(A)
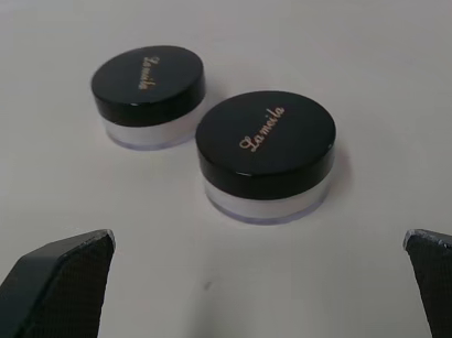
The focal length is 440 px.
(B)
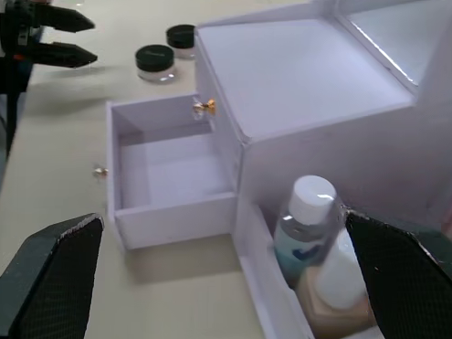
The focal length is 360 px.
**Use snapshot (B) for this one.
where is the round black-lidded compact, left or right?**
Left.

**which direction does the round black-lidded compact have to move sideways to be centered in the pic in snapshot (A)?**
Right.

